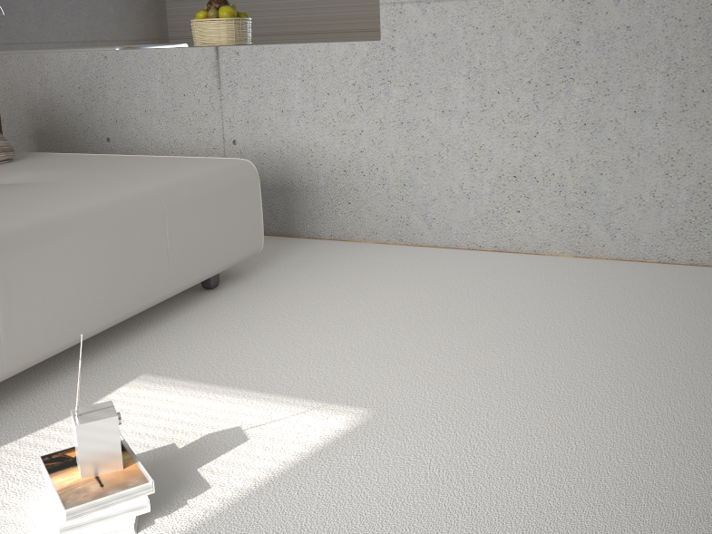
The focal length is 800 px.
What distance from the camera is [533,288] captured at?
327 centimetres

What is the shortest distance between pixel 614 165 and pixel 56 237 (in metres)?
2.33

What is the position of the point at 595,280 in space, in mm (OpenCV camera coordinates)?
(996, 56, 3333)

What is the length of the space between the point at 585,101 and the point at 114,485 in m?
2.56

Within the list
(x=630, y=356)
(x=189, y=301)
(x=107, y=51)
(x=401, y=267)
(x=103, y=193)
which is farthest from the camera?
(x=107, y=51)

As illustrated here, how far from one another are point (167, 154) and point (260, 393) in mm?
2398

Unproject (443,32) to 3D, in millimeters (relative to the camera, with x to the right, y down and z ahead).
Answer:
(411, -1095, 3647)

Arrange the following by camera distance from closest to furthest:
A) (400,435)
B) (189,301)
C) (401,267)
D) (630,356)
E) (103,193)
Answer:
(400,435) < (630,356) < (103,193) < (189,301) < (401,267)

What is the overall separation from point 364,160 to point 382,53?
0.54 metres

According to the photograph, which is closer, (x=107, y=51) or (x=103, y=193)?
(x=103, y=193)

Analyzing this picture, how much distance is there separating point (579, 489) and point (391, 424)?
0.54 metres

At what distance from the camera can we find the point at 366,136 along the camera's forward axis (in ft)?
13.0

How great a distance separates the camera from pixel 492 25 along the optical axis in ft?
11.6

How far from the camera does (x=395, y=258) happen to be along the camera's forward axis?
12.4 ft

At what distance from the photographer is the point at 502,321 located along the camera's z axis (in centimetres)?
293

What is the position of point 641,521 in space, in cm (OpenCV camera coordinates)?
(61, 54, 175)

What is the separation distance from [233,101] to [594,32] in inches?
74.5

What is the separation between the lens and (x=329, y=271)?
11.9 ft

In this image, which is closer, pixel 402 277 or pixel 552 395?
pixel 552 395

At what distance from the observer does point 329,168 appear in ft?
13.4

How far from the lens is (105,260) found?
2.70 metres

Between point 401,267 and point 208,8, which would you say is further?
point 208,8

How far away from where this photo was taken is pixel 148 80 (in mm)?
4403
